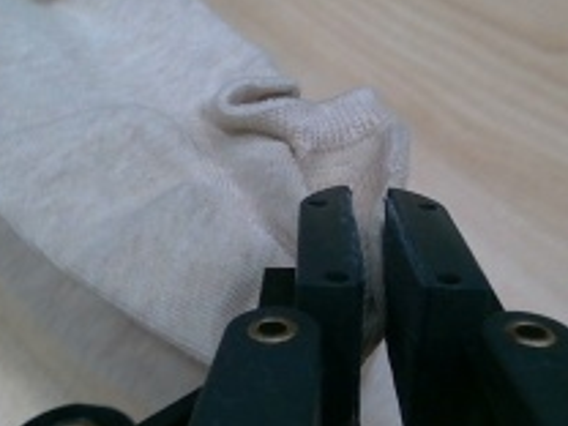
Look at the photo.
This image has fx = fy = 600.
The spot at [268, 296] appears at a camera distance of 8.2 centimeters.
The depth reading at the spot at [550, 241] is 16.3 centimeters.
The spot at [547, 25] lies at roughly 22.0 centimeters from the camera.
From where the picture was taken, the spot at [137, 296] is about 9.9 centimeters away.
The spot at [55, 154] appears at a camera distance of 12.1 centimeters.
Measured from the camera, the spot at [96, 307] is 13.0 centimeters away.
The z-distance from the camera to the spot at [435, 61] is 20.6 centimeters.
